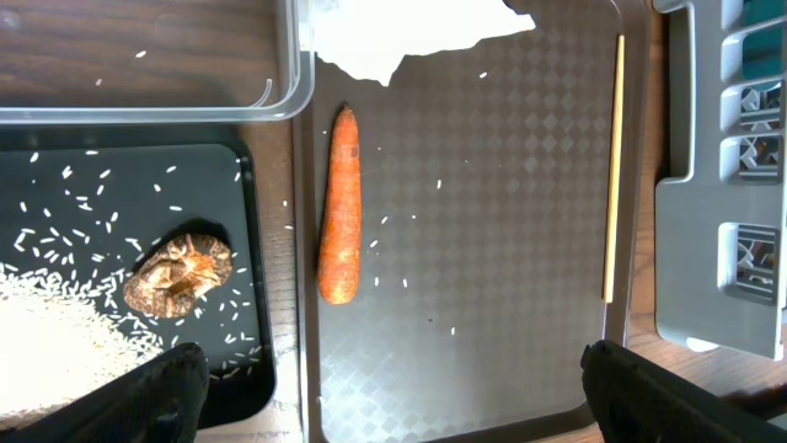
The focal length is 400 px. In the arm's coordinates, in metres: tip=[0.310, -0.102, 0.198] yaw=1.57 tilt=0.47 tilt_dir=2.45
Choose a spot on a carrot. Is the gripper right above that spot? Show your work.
Carrot: pixel (340, 246)
Spot straight below the gripper: (309, 242)
Offset right in the picture ≈ 0.019 m
Offset up in the picture ≈ -0.001 m
Picture right, in the arm's axes = (cos(yaw), sin(yaw)) = (cos(1.57), sin(1.57)) = (0.001, 1.000)
Picture up, in the arm's axes = (-sin(yaw), cos(yaw)) = (-1.000, 0.001)
Move = offset right · picture right + offset up · picture up = 0.019 · (0.001, 1.000) + (-0.001) · (-1.000, 0.001) = (0.001, 0.019) m
Target = tip + move = (0.310, -0.102) + (0.001, 0.019) = (0.311, -0.083) m
Length of the move = √(0.001² + 0.019²) = 0.019 m
Lined up (within 0.02 m)? 0.019 < 0.02, so yes
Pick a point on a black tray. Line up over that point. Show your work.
Black tray: pixel (140, 149)
Spot straight below the gripper: (309, 242)
Offset right in the picture ≈ -0.104 m
Offset up in the picture ≈ 0.062 m
Picture right, in the arm's axes = (cos(yaw), sin(yaw)) = (cos(1.57), sin(1.57)) = (0.001, 1.000)
Picture up, in the arm's axes = (-sin(yaw), cos(yaw)) = (-1.000, 0.001)
Move = offset right · picture right + offset up · picture up = -0.104 · (0.001, 1.000) + 0.062 · (-1.000, 0.001) = (-0.062, -0.104) m
Target = tip + move = (0.310, -0.102) + (-0.062, -0.104) = (0.248, -0.206) m
Length of the move = √((-0.062)² + (-0.104)²) = 0.121 m
Lined up before moving (within 0.02 m)? 0.121 ≥ 0.02, so no
